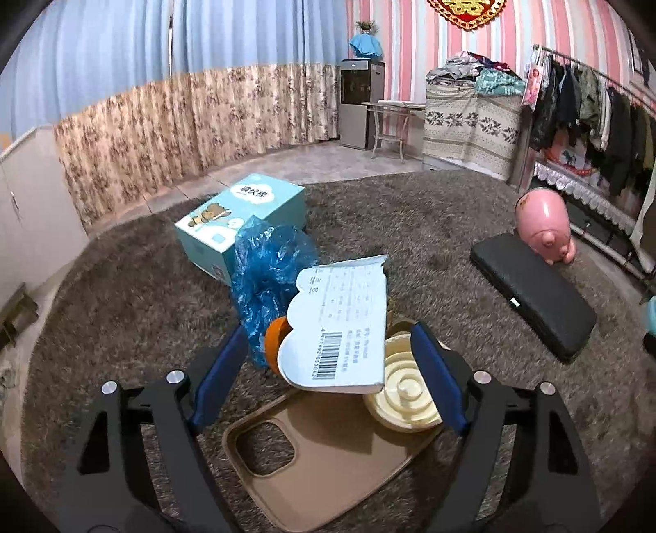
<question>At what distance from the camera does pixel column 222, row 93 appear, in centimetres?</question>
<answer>About 168.2 cm</answer>
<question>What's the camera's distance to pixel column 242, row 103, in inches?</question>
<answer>About 73.2 in</answer>
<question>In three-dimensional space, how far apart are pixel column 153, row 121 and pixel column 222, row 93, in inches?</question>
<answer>About 25.3 in</answer>
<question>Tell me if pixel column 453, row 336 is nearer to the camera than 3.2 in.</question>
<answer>No</answer>
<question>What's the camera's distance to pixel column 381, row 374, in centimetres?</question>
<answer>About 9.2 cm</answer>
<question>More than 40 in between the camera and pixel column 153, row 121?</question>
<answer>Yes</answer>
